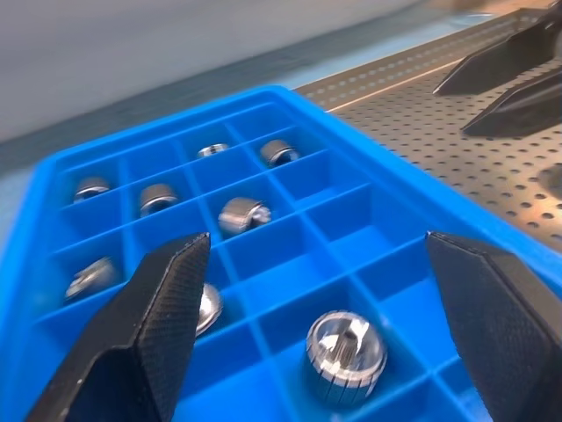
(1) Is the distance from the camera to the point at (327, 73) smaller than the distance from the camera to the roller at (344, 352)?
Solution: No.
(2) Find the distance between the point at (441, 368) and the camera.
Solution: Roughly 0.127 metres.
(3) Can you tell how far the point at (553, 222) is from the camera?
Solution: Roughly 0.223 metres.
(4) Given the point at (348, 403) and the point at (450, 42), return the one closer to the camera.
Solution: The point at (348, 403).
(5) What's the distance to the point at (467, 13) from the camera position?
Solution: Roughly 0.649 metres.
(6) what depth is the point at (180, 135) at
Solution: Roughly 0.326 metres.
